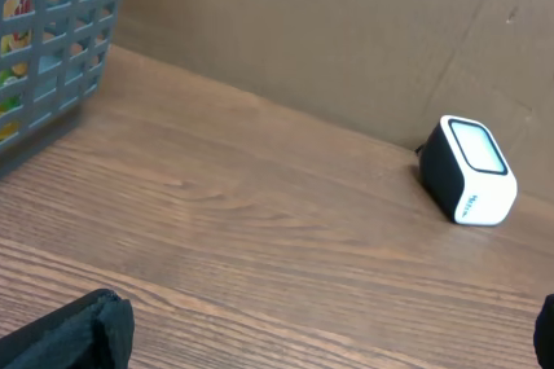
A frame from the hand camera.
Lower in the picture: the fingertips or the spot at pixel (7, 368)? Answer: the spot at pixel (7, 368)
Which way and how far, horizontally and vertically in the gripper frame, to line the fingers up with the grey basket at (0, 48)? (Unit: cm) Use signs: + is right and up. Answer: (-18.6, 2.8)
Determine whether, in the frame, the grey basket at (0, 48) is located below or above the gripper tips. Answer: above
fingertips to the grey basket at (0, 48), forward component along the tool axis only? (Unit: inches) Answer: 6.8
